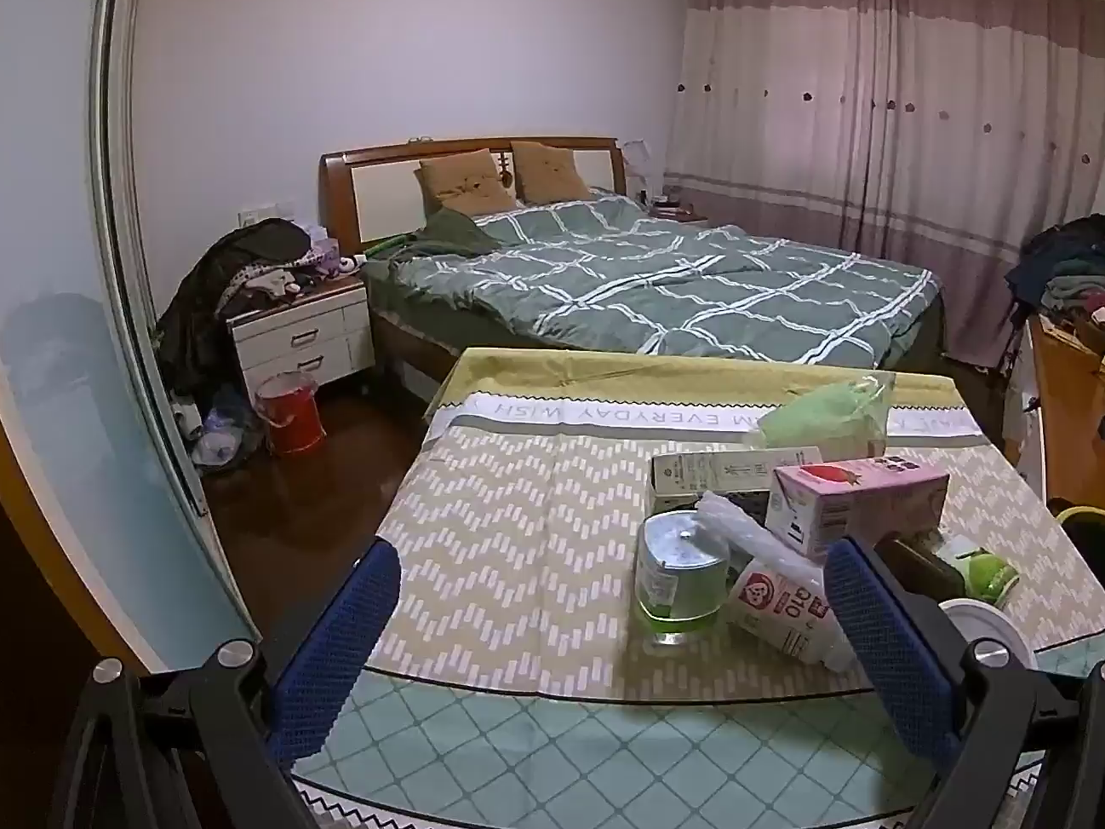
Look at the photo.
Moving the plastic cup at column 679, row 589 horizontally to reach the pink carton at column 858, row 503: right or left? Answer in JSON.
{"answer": "right"}
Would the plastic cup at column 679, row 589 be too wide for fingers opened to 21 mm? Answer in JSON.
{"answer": true}
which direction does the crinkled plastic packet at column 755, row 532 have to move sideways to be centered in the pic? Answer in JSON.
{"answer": "left"}
